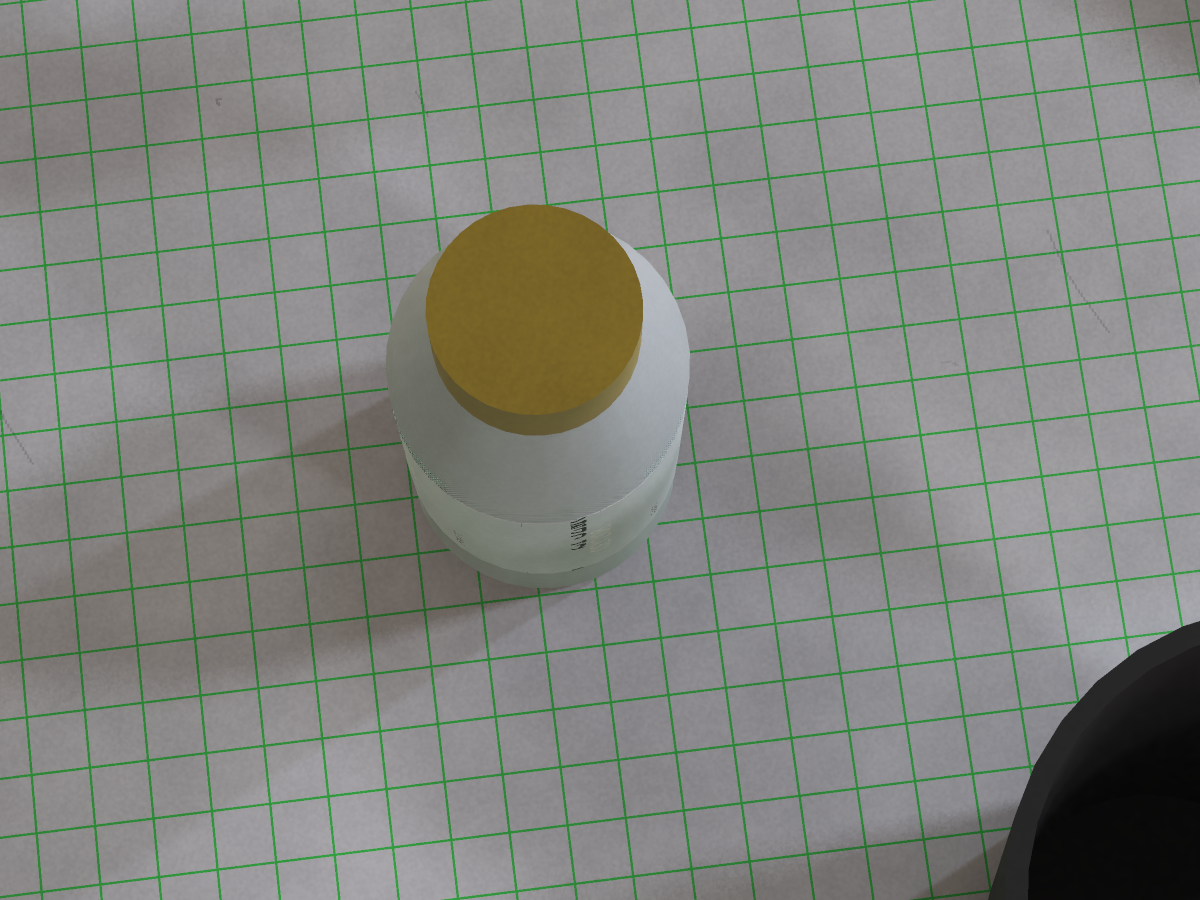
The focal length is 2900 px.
Q1. Given the bottle at x=539, y=395 and pixel x=78, y=605, return the one farther from the camera.
A1. pixel x=78, y=605

Q2. Is pixel x=564, y=381 further back in the scene than pixel x=754, y=295? Reply YES or NO.
A2. NO

Q3. Distance of pixel x=14, y=532 from the lens? [inches]
A3. ~19 in

Q4. Distance of pixel x=536, y=814 from camera < 8 in? Reply YES or NO.
A4. NO

Q5. Give me the depth of pixel x=995, y=852. [inches]
A5. ~19 in

Q6. What's the length of the vector from pixel x=754, y=295 to pixel x=564, y=381? [inches]
A6. ~4 in

Q7. Are the camera and pixel x=262, y=600 separated by more than 50 in? Reply YES or NO.
A7. NO

Q8. Using depth, how far is the bottle at x=539, y=395 from pixel x=14, y=532? [inches]
A8. ~5 in

